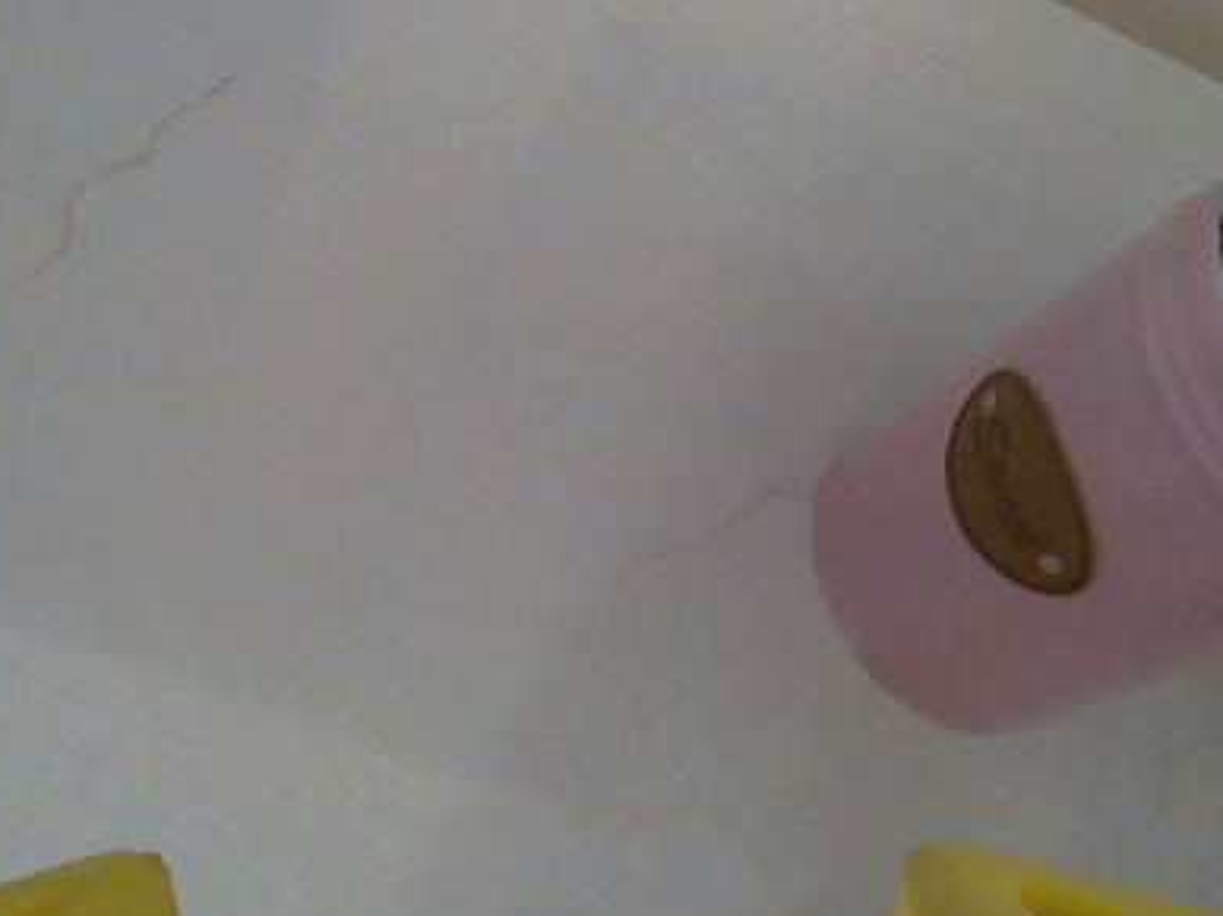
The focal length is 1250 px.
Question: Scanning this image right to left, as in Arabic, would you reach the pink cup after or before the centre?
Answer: Before.

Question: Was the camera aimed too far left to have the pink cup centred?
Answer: Yes.

